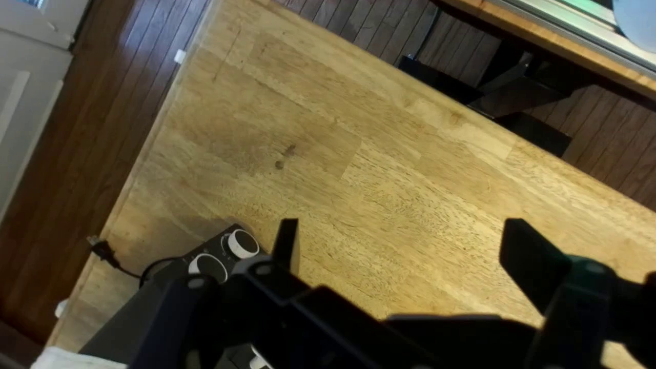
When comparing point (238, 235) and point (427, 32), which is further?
point (427, 32)

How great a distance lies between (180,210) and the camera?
0.58 metres

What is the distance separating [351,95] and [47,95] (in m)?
1.77

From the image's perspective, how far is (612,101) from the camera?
1.29 meters

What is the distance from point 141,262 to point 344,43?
1.505 feet

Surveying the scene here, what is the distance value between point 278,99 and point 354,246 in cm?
24.0

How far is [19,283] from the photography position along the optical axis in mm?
1887

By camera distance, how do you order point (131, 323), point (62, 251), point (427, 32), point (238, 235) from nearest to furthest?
point (131, 323) < point (238, 235) < point (427, 32) < point (62, 251)

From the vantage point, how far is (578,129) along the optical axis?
1.31 meters

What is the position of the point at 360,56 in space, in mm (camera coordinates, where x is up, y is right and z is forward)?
(182, 41, 520)

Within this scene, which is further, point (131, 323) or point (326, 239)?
point (326, 239)

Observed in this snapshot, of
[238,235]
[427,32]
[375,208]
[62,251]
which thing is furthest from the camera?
[62,251]

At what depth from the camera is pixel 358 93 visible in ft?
1.72

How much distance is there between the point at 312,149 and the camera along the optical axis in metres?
0.54

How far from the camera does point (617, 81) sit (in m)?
0.54

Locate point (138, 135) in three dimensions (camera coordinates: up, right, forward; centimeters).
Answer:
(23.1, -84.9, 165.8)

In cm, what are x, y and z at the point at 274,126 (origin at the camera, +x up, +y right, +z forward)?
(8.8, -8.2, 54.5)

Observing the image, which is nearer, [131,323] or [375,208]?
[131,323]

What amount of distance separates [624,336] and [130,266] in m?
0.64

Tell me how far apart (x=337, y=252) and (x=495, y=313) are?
0.773ft

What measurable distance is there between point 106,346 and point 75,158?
1.69 meters

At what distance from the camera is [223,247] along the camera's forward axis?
0.46 meters

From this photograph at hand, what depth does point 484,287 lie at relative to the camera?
1.727 feet
